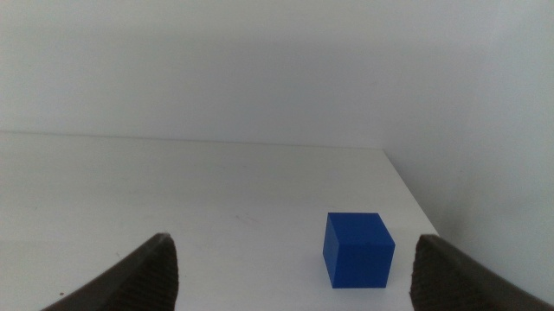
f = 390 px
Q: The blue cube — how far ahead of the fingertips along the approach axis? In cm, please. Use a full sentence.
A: Looking down the gripper's axis, the fingertips are behind the blue cube by 18.7 cm.
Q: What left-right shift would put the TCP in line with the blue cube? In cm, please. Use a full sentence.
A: I need to move sideways to line up with the blue cube, and the move is 6.3 cm to the right.
